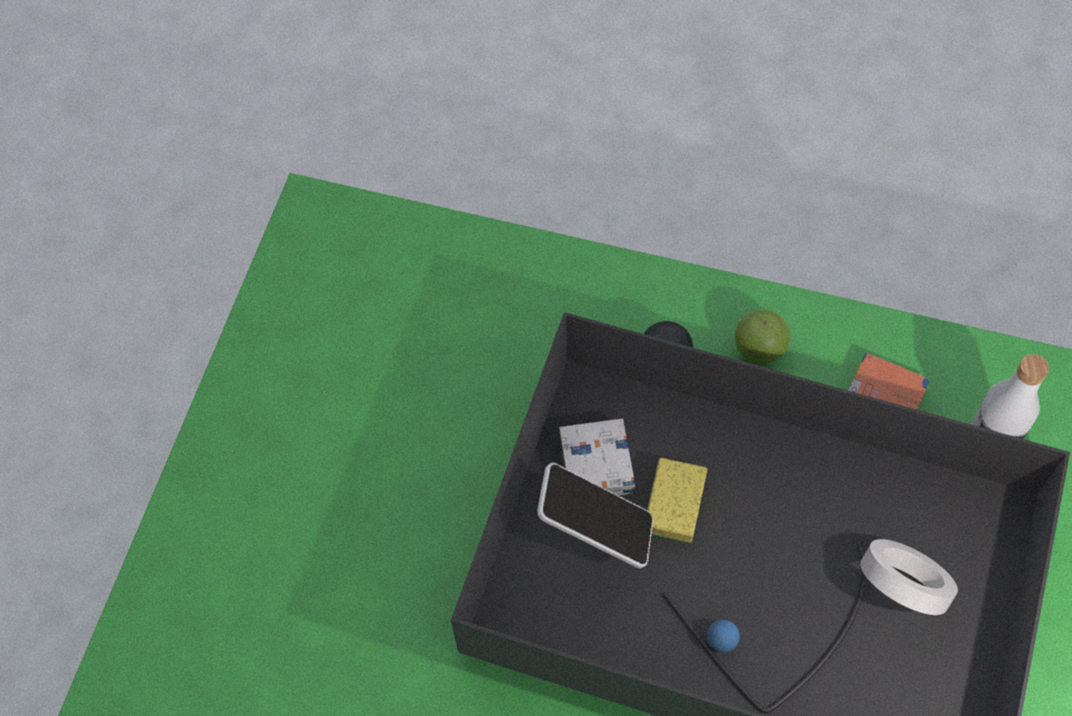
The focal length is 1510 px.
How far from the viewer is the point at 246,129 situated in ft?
9.298

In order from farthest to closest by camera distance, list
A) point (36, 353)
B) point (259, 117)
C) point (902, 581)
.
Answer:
1. point (259, 117)
2. point (36, 353)
3. point (902, 581)

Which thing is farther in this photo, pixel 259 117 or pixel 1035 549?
pixel 259 117

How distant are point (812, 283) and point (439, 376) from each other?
3.204 feet

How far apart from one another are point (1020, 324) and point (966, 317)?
0.093m

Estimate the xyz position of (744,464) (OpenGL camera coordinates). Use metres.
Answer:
(0.253, -0.129, -1.833)

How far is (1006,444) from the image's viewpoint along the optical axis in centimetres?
172.8

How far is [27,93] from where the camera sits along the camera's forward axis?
2886mm

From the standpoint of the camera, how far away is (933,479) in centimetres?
181.8

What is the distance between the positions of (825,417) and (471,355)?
44.8 cm

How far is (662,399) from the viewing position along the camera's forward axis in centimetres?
187.6

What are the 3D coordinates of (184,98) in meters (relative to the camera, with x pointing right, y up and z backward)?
(-0.668, 0.493, -2.871)

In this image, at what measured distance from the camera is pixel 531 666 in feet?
5.526

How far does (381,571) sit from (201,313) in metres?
1.014

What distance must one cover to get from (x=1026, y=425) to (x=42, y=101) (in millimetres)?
1982

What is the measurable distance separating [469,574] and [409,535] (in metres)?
0.172

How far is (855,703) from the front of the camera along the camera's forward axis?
169.5 centimetres

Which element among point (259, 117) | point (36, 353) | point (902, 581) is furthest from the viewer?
point (259, 117)

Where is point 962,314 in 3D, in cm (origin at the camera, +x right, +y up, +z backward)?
(73.9, 7.5, -261.4)

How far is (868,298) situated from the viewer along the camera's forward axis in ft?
8.642

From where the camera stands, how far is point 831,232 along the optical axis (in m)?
2.698

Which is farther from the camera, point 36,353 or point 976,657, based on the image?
point 36,353

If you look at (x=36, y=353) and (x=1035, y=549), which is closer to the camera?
(x=1035, y=549)
